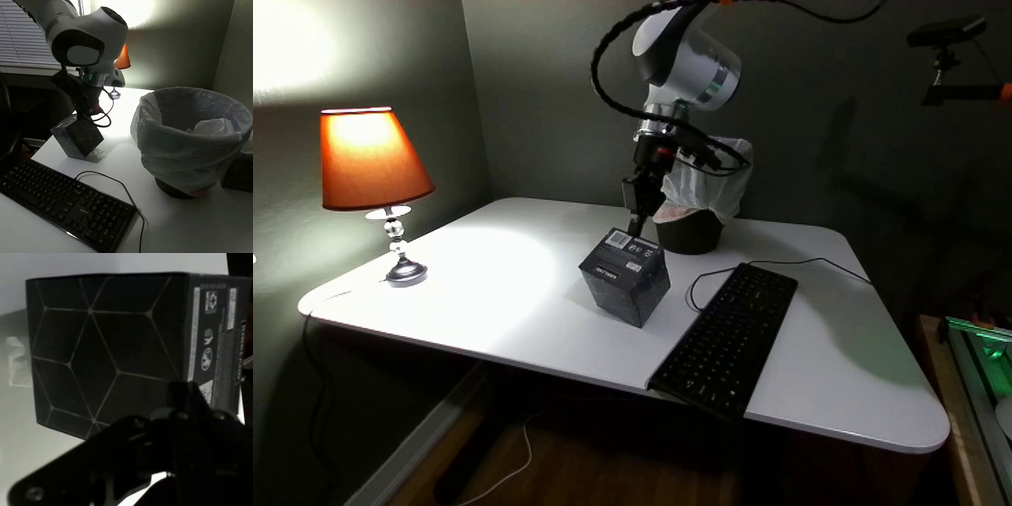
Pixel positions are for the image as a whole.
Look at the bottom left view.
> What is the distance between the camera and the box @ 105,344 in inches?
7.6 in
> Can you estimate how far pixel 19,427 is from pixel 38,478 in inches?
9.3 in
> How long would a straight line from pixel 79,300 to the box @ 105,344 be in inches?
1.3 in
